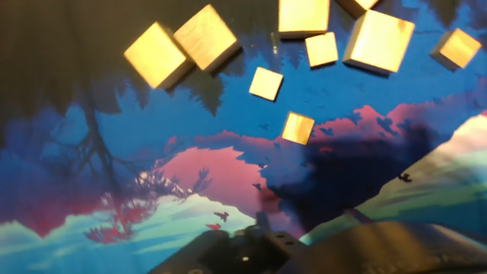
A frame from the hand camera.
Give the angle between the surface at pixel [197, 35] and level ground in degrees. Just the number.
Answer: 1
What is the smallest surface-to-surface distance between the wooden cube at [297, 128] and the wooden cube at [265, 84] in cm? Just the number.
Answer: 2.3
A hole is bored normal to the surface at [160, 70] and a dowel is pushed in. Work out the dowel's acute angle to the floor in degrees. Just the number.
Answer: 89
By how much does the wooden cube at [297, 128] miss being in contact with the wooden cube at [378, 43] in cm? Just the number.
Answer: 6.9
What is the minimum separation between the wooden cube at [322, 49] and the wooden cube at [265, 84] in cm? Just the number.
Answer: 3.2
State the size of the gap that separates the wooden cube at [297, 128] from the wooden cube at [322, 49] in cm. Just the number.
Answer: 5.3
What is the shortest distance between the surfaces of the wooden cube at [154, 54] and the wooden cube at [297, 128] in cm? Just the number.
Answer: 12.3
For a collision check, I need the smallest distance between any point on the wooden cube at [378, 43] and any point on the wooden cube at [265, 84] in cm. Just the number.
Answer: 6.6
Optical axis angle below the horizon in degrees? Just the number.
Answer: 79
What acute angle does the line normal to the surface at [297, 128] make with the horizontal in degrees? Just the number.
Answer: 87
